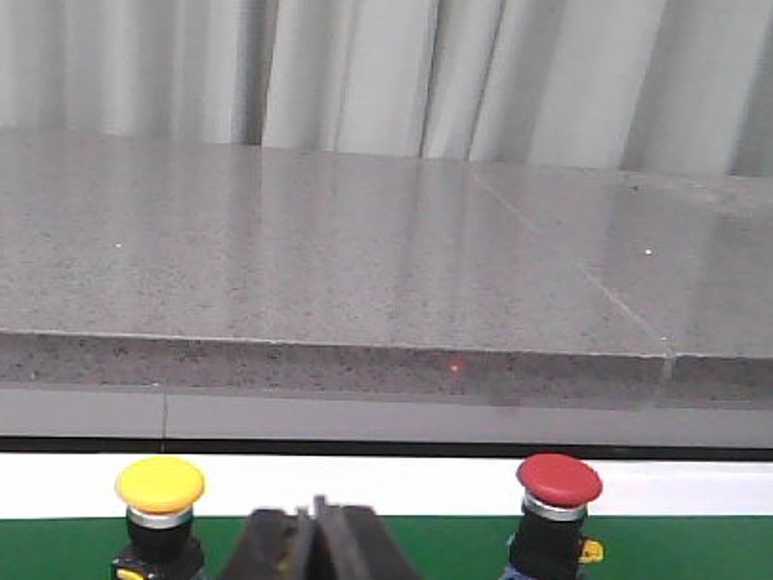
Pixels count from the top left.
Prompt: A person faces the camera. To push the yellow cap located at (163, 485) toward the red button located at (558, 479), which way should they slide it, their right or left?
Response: Left.

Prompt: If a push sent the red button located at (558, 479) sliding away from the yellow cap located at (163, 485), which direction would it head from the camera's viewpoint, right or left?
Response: Right.

